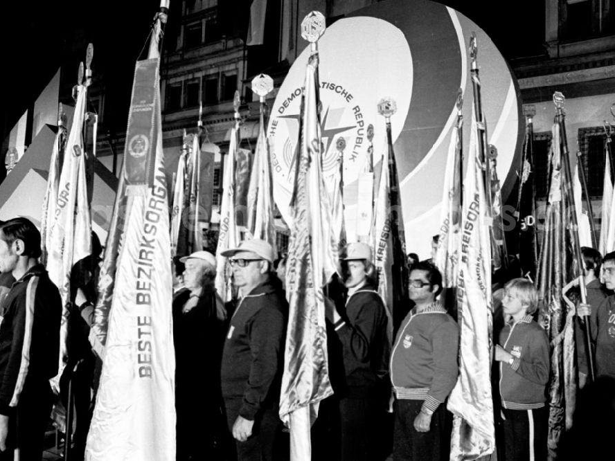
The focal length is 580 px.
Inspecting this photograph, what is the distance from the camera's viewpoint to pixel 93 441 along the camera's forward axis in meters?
3.28

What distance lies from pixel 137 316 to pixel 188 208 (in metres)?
5.69

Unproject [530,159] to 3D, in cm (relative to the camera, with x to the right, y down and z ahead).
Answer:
(417, -133, 1068)

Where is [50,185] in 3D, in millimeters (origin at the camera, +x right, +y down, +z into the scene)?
(-2976, -525, 6715)

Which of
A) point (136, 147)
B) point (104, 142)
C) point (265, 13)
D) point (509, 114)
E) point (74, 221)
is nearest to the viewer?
point (136, 147)

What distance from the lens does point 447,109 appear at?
8.71 metres

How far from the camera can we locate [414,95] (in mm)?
8971

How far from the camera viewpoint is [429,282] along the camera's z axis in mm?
4227

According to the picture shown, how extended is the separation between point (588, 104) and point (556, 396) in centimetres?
874

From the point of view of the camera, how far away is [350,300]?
14.7ft

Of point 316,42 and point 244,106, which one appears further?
point 244,106

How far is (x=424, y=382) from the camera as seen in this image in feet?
13.4

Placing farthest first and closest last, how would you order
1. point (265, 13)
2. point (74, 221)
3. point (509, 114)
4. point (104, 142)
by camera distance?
point (104, 142)
point (265, 13)
point (509, 114)
point (74, 221)

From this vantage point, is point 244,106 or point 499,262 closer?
point 499,262

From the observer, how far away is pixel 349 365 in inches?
165

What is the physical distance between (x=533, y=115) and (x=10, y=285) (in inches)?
403

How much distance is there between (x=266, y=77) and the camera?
6.97 metres

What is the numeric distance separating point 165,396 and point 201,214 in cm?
611

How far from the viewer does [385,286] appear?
616 centimetres

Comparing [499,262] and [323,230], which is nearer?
[323,230]

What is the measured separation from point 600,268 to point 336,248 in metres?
2.83

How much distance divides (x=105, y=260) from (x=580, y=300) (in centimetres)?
391

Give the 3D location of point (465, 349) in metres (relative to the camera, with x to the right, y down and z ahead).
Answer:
(1.11, 0.84, 4.02)
